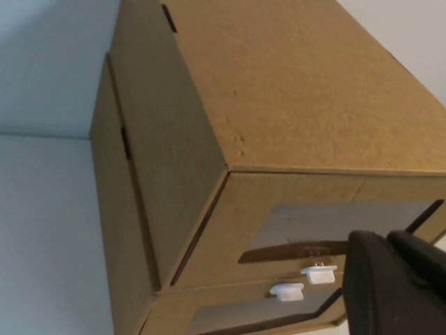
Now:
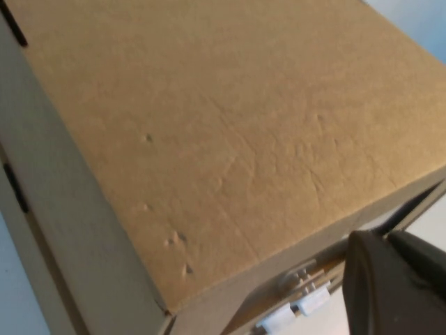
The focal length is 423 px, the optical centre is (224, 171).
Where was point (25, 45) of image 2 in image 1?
[176, 32]
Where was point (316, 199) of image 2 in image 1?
[331, 153]
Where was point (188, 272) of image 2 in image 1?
[242, 154]
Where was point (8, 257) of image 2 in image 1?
[90, 212]
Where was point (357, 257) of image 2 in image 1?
on the gripper
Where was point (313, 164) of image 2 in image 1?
[336, 137]
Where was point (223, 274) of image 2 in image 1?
[261, 163]
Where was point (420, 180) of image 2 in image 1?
[413, 175]
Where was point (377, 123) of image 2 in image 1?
[391, 134]
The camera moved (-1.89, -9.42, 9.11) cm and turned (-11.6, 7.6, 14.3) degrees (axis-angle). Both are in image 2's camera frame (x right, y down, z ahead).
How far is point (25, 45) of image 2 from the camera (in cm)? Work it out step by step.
In image 1: (176, 32)
Lens distortion: small
With the camera's turn undone = (176, 32) rotated by (11.6, -7.6, -14.3) degrees = (62, -50)
Disparity in y = -50 - 45 = -95 px
Pixels from centre = -50 - 171 = -221 px
Depth = (focal length * move down - pixels from centre * move ahead) / disparity = (423 * (-9.42) - (-221) * 9.11) / (-95) = (-3984.66 - (-2013.31)) / (-95) = -1971.35 / (-95) = 20.8 cm
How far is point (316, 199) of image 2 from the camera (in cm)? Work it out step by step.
In image 1: (331, 153)
Lens distortion: small
With the camera's turn undone = (331, 153) rotated by (11.6, -7.6, -14.3) degrees = (257, 48)
Disparity in y = 48 - 199 = -151 px
Pixels from centre = 48 - 171 = -123 px
Depth = (focal length * move down - pixels from centre * move ahead) / disparity = (423 * (-9.42) - (-123) * 9.11) / (-151) = (-3984.66 - (-1120.53)) / (-151) = -2864.13 / (-151) = 19.0 cm
